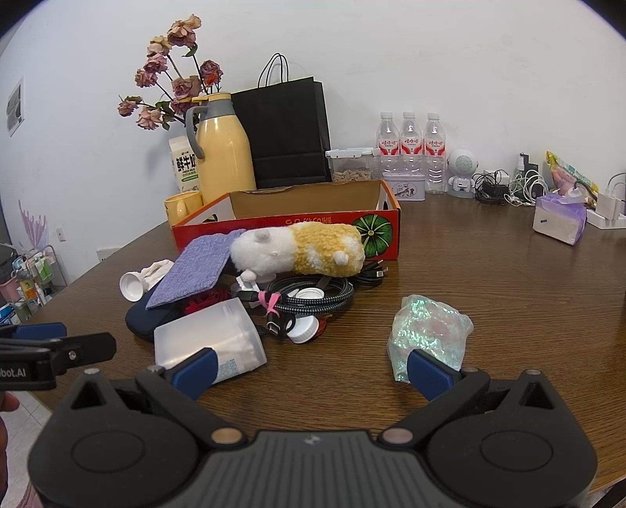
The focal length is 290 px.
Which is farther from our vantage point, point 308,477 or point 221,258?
point 221,258

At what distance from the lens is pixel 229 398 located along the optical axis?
207 millimetres

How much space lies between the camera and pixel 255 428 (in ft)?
0.595

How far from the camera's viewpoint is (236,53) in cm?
66.1

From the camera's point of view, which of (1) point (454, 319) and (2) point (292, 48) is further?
(2) point (292, 48)

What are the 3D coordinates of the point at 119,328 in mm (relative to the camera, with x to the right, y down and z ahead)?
(-245, 58, 304)

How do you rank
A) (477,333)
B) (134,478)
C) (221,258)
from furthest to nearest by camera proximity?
1. (221,258)
2. (477,333)
3. (134,478)

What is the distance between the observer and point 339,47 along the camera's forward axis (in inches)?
23.87

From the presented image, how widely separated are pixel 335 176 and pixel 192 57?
2.174 ft

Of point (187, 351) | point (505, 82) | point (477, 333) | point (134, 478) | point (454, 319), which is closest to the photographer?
point (134, 478)

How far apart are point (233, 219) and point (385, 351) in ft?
1.584

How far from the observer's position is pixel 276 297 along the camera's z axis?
267mm

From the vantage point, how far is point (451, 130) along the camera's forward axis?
25.68 inches

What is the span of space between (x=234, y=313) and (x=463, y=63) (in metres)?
0.835

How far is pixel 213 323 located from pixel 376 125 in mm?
709

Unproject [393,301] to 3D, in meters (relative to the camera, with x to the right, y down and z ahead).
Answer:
(0.084, 0.020, 0.301)

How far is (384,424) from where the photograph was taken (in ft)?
0.573

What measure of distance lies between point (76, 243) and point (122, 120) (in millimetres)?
847

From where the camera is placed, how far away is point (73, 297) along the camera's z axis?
1.307 ft

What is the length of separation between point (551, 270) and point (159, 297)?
1.656 feet

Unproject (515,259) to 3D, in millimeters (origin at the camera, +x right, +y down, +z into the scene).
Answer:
(296, -33, 353)

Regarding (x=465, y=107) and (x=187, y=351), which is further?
(x=465, y=107)

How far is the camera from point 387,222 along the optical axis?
1.154 feet
